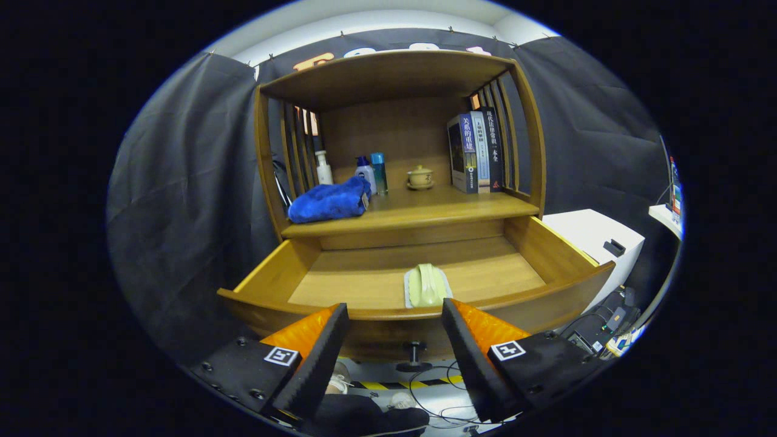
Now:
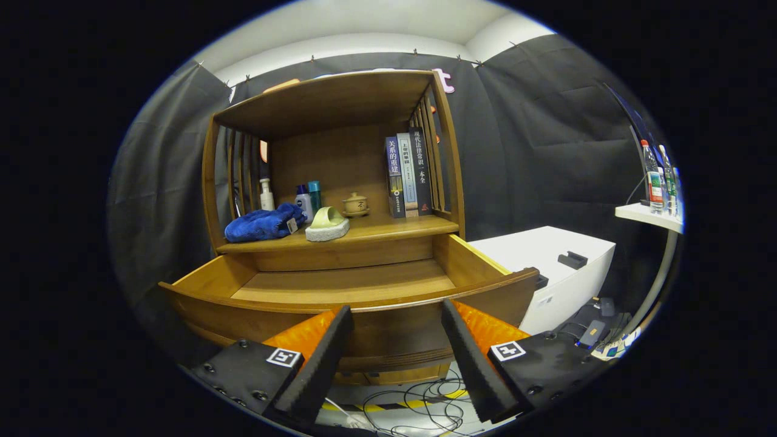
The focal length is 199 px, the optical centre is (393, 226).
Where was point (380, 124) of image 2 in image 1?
[439, 97]
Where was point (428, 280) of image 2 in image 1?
[504, 257]
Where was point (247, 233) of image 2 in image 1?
[320, 213]
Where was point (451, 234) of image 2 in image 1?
[532, 216]
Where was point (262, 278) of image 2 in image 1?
[329, 257]
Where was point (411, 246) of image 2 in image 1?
[484, 224]
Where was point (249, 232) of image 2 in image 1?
[323, 212]
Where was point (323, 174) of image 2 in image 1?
[380, 145]
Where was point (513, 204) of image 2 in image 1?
[555, 183]
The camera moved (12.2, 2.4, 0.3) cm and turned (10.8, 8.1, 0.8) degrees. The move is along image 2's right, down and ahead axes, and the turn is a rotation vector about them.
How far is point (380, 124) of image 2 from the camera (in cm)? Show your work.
In image 1: (439, 97)
Lens distortion: too large to triangulate
Depth ≈ 65.0 cm
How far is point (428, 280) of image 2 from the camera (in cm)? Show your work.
In image 1: (504, 257)
Lens distortion: too large to triangulate
Depth ≈ 39.6 cm
